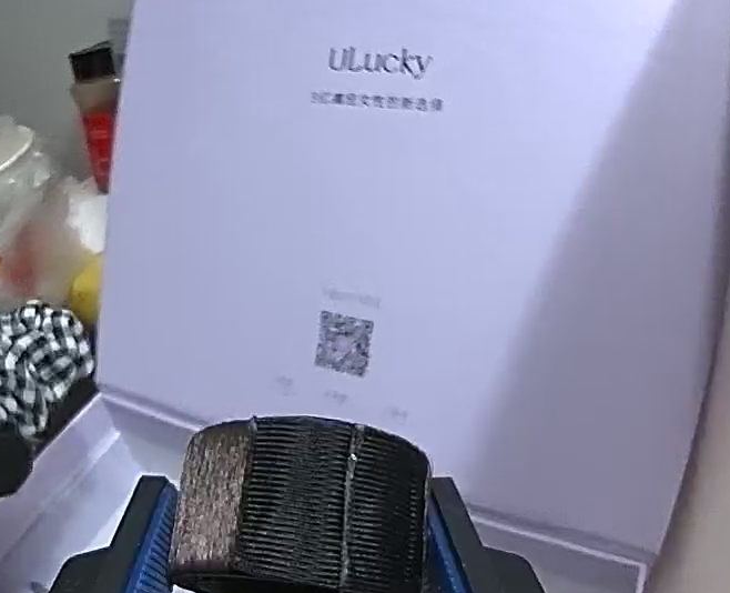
Input: Distance of point x=320, y=116 from the lens? Reply in plain English.
Output: The distance from the camera to point x=320, y=116 comes out to 214 mm.
Input: What's the z-distance of point x=608, y=13 from the camera? Reply in plain English.
Output: Point x=608, y=13 is at a depth of 174 mm.
Input: Depth-wise, which is further back, point x=201, y=198 or point x=29, y=242? Reply in plain English.
Output: Between point x=201, y=198 and point x=29, y=242, the greater distance from the camera belongs to point x=29, y=242.
